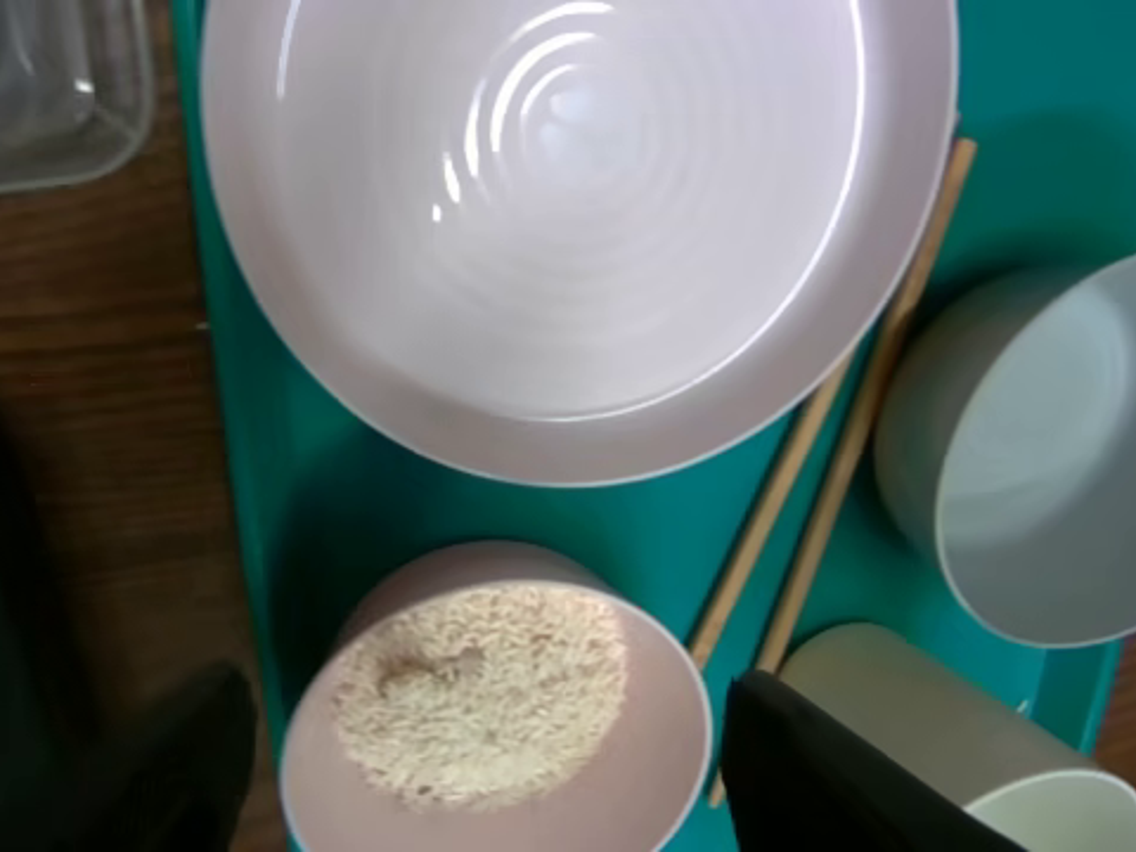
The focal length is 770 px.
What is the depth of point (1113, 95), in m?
0.225
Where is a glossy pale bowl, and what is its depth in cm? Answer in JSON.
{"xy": [618, 808], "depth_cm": 24.3}
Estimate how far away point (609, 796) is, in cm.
24.7
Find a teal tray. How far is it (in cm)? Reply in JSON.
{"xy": [1101, 105], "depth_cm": 22.6}
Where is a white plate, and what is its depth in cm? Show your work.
Position in the image: (576, 202)
Opposite edges: (233, 242), (914, 242)
Size in pixels = 914 - 233 = 681 px
Real size ≈ 17.9 cm
Distance = focal length * real size / size in pixels = 770 * 17.9 / 681 = 20.2 cm
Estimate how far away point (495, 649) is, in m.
0.238
